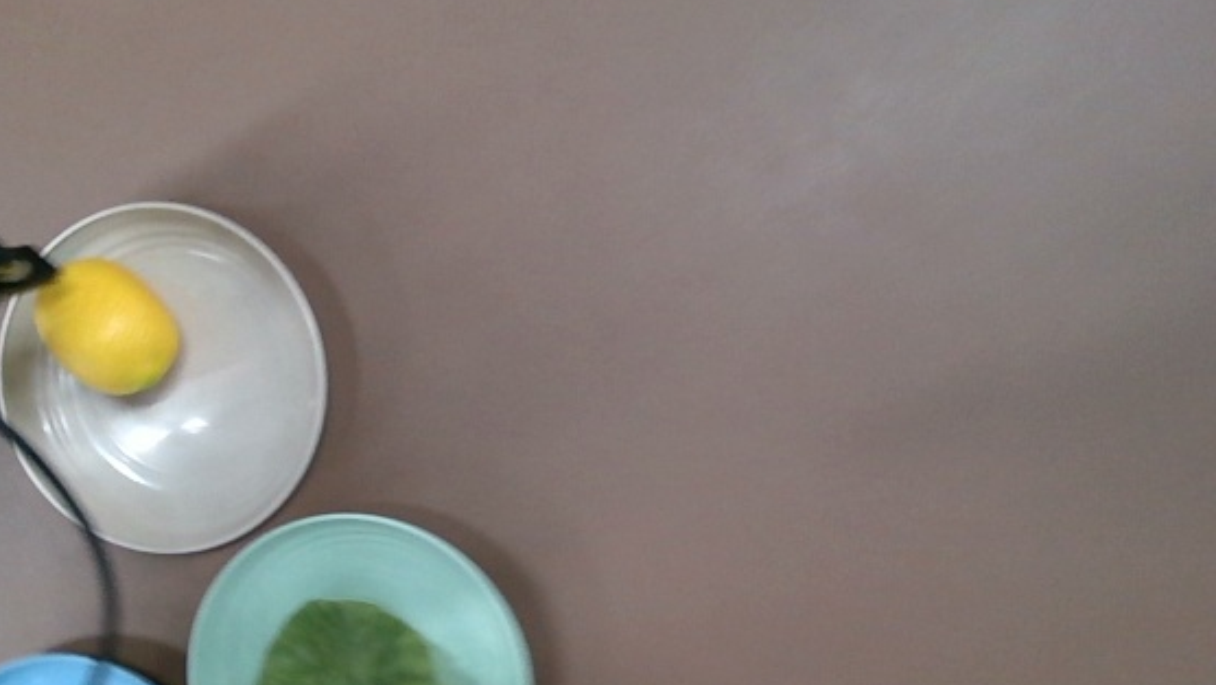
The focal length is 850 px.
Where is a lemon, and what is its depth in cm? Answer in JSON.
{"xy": [110, 331], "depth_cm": 43.0}
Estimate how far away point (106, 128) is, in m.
0.49
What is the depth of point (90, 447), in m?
0.50
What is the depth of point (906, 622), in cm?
46.1
